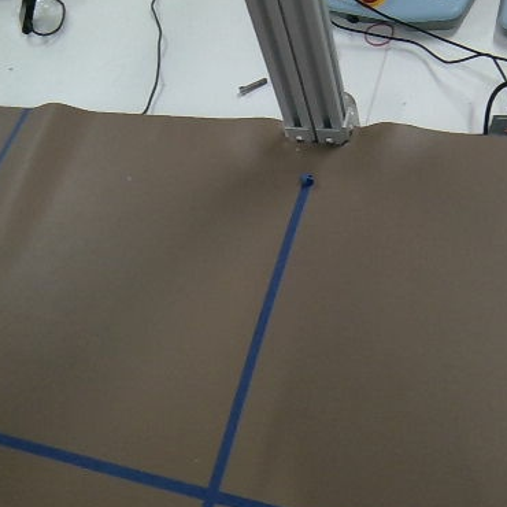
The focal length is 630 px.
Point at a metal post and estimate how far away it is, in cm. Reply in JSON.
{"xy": [296, 55], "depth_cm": 57.4}
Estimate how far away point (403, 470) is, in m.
0.50
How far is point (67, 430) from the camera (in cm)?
58.4
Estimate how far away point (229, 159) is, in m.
0.70
